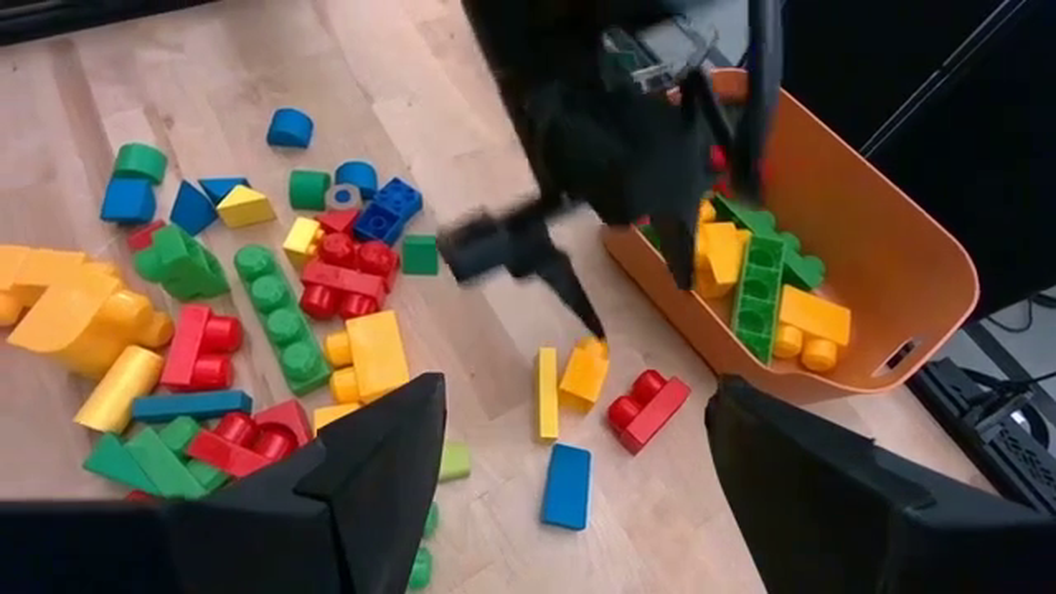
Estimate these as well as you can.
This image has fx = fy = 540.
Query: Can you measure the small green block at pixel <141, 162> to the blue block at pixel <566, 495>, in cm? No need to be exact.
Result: 45 centimeters
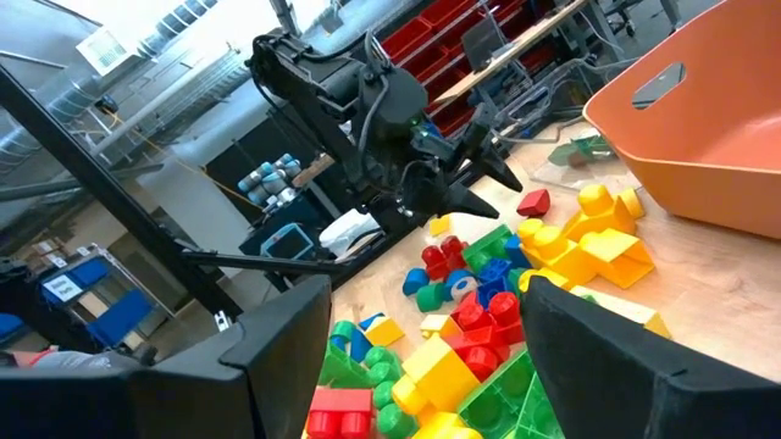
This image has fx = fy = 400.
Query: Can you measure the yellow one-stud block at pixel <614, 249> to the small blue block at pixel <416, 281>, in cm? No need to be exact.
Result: 28 centimeters
